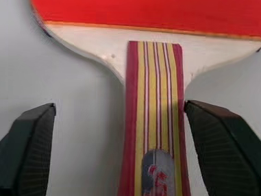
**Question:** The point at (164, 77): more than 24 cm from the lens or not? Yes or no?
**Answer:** No.

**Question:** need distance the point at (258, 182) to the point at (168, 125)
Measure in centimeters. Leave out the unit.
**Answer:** 4

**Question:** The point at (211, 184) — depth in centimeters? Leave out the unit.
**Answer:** 9

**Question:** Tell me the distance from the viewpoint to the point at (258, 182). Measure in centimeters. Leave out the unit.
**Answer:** 7

